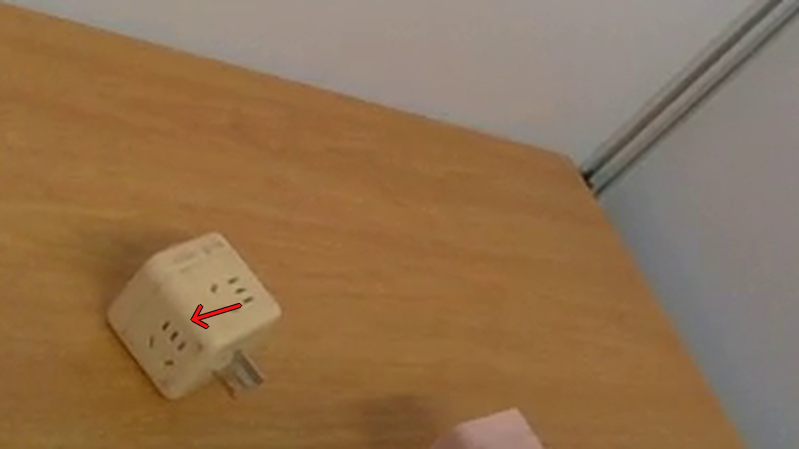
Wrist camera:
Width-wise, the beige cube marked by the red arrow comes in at 0.07 m.
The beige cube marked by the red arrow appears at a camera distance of 0.49 m.
